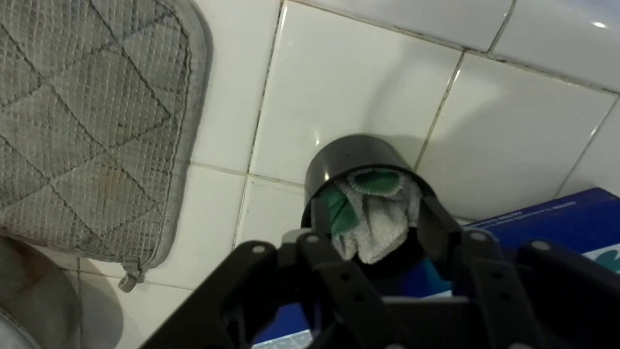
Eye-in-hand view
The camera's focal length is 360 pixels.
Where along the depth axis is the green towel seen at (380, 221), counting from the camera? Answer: The z-distance from the camera to the green towel seen at (380, 221) is 217 mm.
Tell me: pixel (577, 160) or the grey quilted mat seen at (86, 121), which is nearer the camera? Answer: Out of pixel (577, 160) and the grey quilted mat seen at (86, 121), closest to the camera is the grey quilted mat seen at (86, 121).
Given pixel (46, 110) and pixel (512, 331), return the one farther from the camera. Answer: Of the pair pixel (46, 110) and pixel (512, 331), the one farther out is pixel (46, 110).
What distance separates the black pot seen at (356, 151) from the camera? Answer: The z-distance from the camera to the black pot seen at (356, 151) is 214 mm.
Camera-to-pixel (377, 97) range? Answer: The camera sees pixel (377, 97) at a depth of 231 mm.
